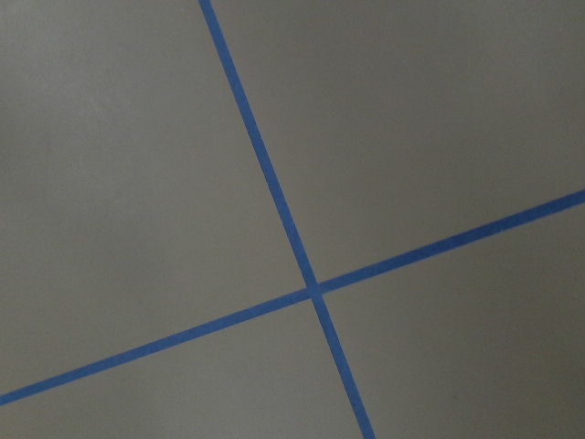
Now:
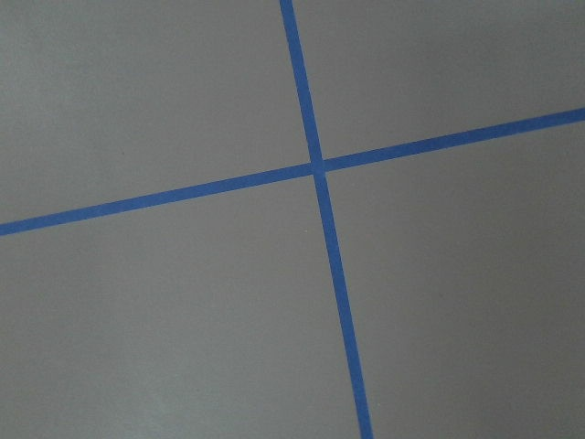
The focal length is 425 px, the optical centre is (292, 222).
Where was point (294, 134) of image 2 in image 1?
[287, 263]
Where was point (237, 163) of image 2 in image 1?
[238, 297]
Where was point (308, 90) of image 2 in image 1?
[293, 220]
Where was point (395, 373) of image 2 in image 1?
out of view
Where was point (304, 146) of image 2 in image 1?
[298, 273]
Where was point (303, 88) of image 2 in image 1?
[287, 219]
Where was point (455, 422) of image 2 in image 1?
out of view
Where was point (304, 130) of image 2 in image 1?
[295, 258]
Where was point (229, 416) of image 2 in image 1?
out of view
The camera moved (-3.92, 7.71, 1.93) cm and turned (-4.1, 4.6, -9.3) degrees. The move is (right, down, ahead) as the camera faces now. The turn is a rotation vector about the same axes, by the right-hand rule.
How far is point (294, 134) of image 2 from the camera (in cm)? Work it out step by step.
Same point in image 1: (287, 263)
Lens distortion: small
Corrected for the turn = (287, 263) rotated by (4.1, -4.6, 9.3) degrees = (249, 229)
Disparity in y = 229 - 134 = 95 px
Pixels from centre = 229 - 222 = 7 px
Depth = (focal length × move down - pixels from centre × move ahead) / disparity = (425 × 7.71 - 7 × 1.93) / 95 = (3276.75 - 13.51) / 95 = 3263.24 / 95 = 34.3 cm
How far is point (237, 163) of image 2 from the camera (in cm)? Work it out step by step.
Same point in image 1: (238, 297)
Lens distortion: small
Corrected for the turn = (238, 297) rotated by (4.1, -4.6, 9.3) degrees = (195, 254)
Disparity in y = 254 - 163 = 91 px
Pixels from centre = 254 - 222 = 32 px
Depth = (focal length × move down - pixels from centre × move ahead) / disparity = (425 × 7.71 - 32 × 1.93) / 91 = (3276.75 - 61.76) / 91 = 3214.99 / 91 = 35.3 cm
